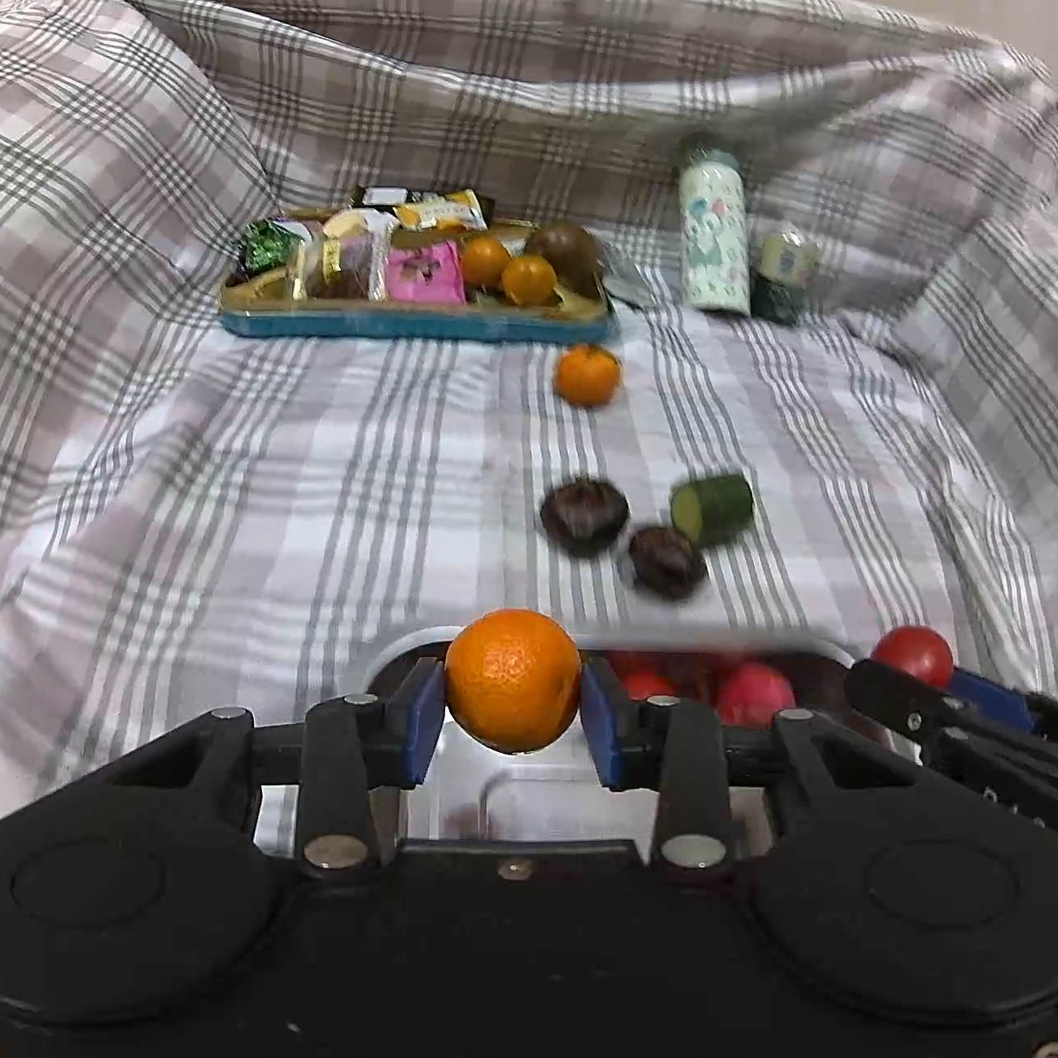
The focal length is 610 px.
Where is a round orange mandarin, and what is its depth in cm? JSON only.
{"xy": [513, 680], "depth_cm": 14.2}
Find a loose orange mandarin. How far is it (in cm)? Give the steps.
Position in the image: (587, 375)
Opposite edges: (553, 374), (621, 380)
Span in pixels = sqrt((621 - 553)^2 + (380 - 374)^2) = 68 px
True span ≈ 4.5 cm
Distance = focal length * true span / span in pixels = 610 * 4.5 / 68 = 40.4 cm
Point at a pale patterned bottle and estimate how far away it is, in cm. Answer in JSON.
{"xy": [713, 225], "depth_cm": 50.0}
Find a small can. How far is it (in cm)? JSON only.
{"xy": [784, 277], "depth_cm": 52.0}
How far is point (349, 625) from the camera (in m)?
0.26
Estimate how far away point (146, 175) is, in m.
0.36
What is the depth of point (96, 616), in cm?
22.9
